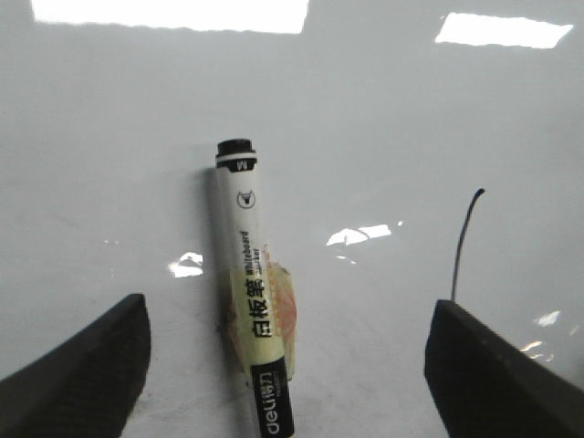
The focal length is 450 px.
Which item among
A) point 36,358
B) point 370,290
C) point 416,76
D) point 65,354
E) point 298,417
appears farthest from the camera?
point 416,76

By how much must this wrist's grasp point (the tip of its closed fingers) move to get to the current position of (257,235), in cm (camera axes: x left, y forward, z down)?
(1.2, 5.0, -2.0)

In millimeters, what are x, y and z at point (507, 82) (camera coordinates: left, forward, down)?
(-128, 270, -70)

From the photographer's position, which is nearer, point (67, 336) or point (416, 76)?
point (67, 336)

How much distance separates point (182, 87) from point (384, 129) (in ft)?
0.337

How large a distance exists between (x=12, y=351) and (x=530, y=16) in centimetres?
32.0

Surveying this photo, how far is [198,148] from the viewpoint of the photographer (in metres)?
0.186

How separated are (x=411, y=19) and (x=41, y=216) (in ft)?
0.653

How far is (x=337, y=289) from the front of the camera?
0.210 metres

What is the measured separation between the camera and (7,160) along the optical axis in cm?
15.6

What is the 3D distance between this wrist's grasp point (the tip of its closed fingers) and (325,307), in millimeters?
92

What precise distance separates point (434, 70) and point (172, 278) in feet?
0.571

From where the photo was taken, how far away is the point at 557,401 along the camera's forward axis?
73 mm

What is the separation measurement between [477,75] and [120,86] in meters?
0.194

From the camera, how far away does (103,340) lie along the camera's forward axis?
0.086m

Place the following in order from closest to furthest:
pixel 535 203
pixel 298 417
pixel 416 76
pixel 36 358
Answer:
pixel 36 358, pixel 298 417, pixel 416 76, pixel 535 203

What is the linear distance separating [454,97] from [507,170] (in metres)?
0.056

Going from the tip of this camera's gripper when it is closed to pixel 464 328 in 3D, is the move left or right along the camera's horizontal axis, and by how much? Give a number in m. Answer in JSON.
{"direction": "right", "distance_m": 0.038}

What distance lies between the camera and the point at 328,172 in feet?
0.697

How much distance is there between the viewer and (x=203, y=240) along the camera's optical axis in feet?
0.604

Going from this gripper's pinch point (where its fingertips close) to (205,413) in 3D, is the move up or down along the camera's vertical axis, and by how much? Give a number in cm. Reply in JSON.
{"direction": "down", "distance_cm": 5.1}

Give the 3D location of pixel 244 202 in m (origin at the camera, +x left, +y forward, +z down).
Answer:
(0.018, 0.165, 0.000)

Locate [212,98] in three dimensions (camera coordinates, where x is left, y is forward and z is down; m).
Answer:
(0.034, 0.190, -0.043)

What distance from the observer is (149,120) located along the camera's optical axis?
0.583 ft

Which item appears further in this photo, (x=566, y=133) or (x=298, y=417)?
(x=566, y=133)

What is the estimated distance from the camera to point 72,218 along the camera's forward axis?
16.4 cm

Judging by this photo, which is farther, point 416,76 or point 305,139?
point 416,76
